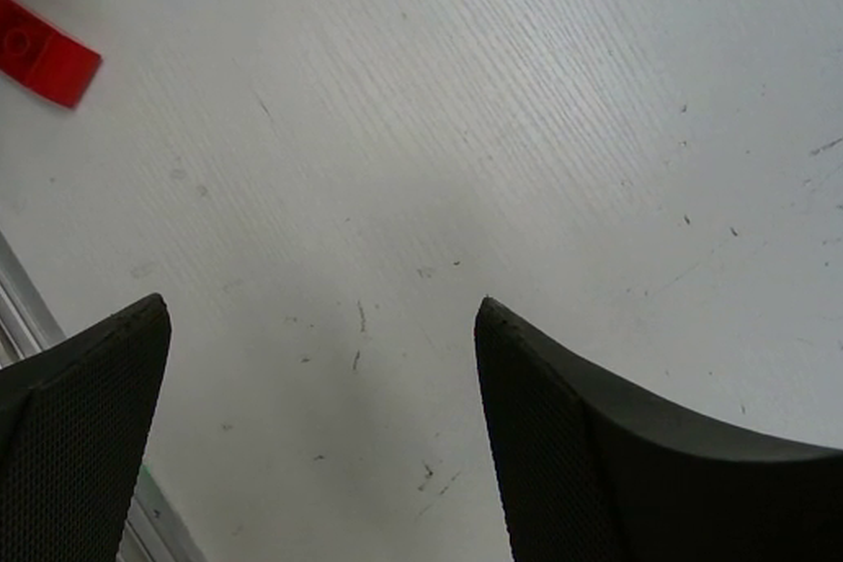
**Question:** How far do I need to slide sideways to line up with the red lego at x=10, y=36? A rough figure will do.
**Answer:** Left by 16 centimeters.

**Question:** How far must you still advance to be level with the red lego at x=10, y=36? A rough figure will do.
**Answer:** About 19 centimeters.

